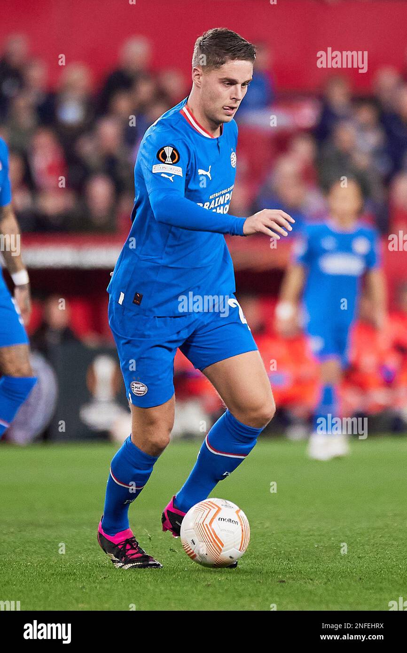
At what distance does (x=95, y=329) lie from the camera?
1318cm

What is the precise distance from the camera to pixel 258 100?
13.8 meters

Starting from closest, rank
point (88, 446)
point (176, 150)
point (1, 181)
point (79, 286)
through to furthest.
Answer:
point (176, 150)
point (1, 181)
point (88, 446)
point (79, 286)

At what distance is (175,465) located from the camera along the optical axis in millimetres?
8258

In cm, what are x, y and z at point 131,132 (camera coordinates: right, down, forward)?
(-96, -258, 1318)

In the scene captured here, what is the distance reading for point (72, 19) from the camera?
622 inches

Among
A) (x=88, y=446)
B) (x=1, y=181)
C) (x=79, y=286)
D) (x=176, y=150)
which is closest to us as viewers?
(x=176, y=150)

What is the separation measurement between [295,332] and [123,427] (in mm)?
2561

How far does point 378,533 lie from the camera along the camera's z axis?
489 cm

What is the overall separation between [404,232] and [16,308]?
8.80m

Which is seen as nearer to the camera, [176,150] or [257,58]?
[176,150]

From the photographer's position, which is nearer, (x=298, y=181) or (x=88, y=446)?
(x=88, y=446)

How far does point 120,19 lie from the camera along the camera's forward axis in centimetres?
1578

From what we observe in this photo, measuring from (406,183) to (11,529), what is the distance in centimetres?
1020

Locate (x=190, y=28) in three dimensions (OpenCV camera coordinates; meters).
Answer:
(-0.21, -4.78, 15.92)

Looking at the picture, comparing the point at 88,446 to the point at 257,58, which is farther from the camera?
the point at 257,58

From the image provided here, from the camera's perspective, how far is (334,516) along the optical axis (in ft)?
18.2

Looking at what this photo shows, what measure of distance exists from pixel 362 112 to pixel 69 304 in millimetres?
5266

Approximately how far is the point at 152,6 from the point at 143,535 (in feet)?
40.4

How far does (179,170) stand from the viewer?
12.6ft

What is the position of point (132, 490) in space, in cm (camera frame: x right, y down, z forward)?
(-30, 68, 414)

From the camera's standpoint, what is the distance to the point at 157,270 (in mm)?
4094
